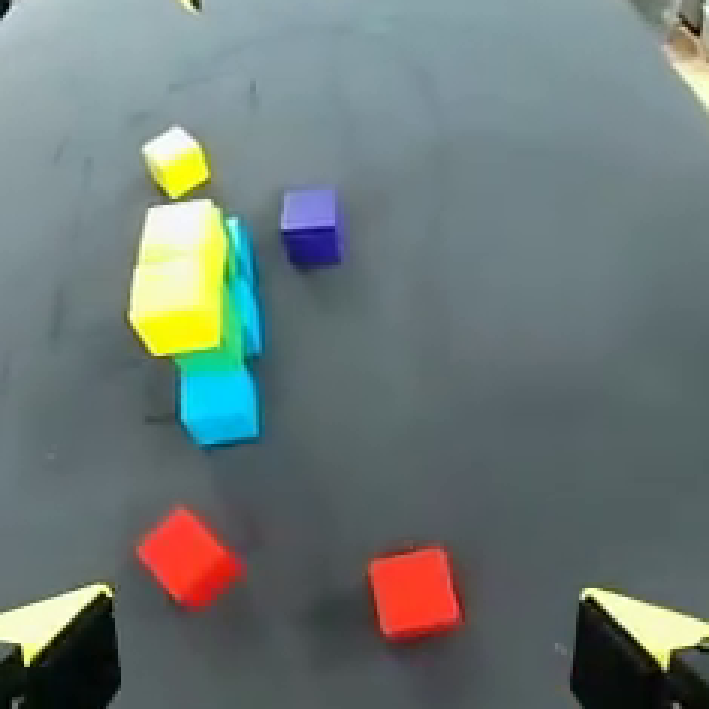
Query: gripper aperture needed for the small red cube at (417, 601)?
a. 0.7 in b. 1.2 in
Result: b
